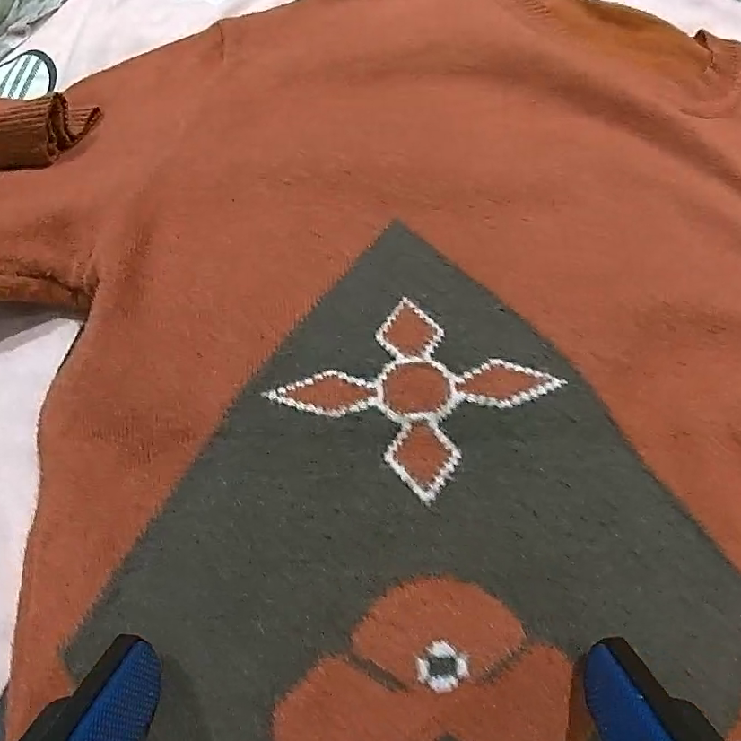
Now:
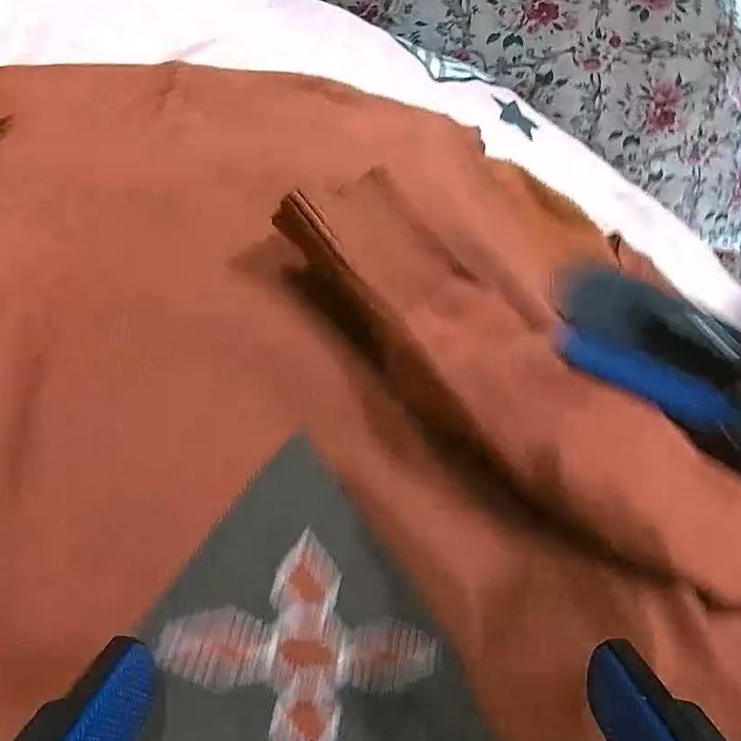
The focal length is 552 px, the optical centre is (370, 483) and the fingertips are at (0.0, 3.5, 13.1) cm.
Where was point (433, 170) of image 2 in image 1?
[477, 18]
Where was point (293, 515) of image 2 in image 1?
[390, 286]
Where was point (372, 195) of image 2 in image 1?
[422, 52]
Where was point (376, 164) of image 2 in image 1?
[419, 29]
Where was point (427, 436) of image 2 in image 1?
[521, 205]
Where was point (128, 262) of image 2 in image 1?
[214, 159]
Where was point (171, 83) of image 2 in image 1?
[223, 37]
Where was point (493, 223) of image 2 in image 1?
[556, 45]
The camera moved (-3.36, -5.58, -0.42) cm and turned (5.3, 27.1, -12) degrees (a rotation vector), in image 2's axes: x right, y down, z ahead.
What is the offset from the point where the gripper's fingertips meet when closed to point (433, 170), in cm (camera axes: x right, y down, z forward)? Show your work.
Same point in image 1: (477, 18)
Lens distortion: too large to triangulate
Estimated depth ≈ 24.0 cm
Right of the camera ≈ 3.1 cm
Down from the camera ≈ -15.4 cm
Offset = (right, down, depth) − fingertips = (3.1, -15.4, 24.0) − (0.0, 3.5, 13.1) = (3.1, -18.9, 10.9) cm
Between the fingers? no
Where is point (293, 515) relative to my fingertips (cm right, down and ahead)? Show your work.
Same point in image 1: (390, 286)
Lens distortion: small
Corrected for the turn = (390, 286) rotated by (-5.3, -27.1, 12) degrees = (158, 309)
Disparity in y = 309 − 515 = -206 px
Pixels from centre = 309 − 483 = -174 px
Depth = (focal length × move down − pixels from centre × move ahead) ÷ disparity = (552 × (-5.58) − (-174) × (-0.42)) ÷ (-206) = (-3080.16 − 73.08) ÷ (-206) = -3153.24 ÷ (-206) = 15.3 cm
Right of the camera = (x − centre x) × depth ÷ focal length = (293 − 370) × 15.3 ÷ 552 = -2.1 cm
Down from the camera = (y − centre y) × depth ÷ focal length = (515 − 483) × 15.3 ÷ 552 = 0.9 cm
Offset = (right, down, depth) − fingertips = (-2.1, 0.9, 15.3) − (0.0, 3.5, 13.1) = (-2.1, -2.6, 2.2) cm
Between the fingers? no
